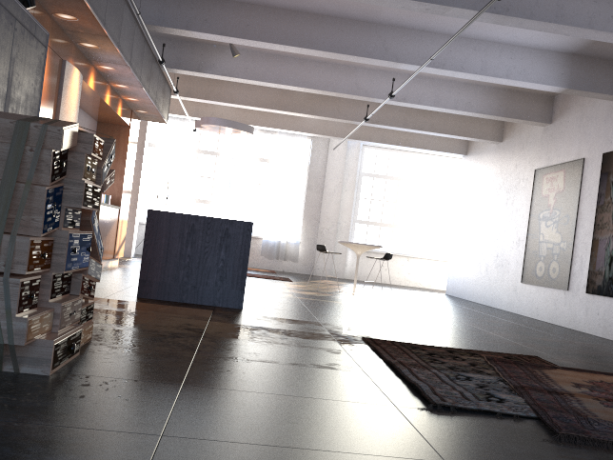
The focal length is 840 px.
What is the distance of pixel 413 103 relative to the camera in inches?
580

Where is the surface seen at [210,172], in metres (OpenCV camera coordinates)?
(-2.58, -1.54, 23.02)

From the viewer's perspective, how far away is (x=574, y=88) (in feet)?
39.2

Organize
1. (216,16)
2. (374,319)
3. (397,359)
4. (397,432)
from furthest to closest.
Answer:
(216,16) > (374,319) > (397,359) > (397,432)

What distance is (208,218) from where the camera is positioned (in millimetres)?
9244

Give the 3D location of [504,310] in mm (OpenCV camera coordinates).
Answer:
(3846, 1556, 16211)

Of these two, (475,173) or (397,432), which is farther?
(475,173)

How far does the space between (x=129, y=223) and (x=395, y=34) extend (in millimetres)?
10102

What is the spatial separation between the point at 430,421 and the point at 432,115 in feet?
46.5

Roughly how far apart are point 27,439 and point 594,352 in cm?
737

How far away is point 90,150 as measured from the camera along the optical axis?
4679 mm

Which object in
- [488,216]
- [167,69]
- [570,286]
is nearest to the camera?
[570,286]

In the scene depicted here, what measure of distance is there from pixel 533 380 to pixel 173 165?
17944mm

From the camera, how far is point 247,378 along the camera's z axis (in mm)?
4705

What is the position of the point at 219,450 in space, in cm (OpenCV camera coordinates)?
(-31, 80, 305)

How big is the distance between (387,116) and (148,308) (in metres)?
10.5

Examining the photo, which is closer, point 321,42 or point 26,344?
point 26,344

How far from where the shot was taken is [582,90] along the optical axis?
12.0 meters

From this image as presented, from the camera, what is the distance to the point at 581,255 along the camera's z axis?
1282 centimetres

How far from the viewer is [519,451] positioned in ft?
11.8

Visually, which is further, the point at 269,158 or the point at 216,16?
the point at 269,158

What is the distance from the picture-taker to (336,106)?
1754cm

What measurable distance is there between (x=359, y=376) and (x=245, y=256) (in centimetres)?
417
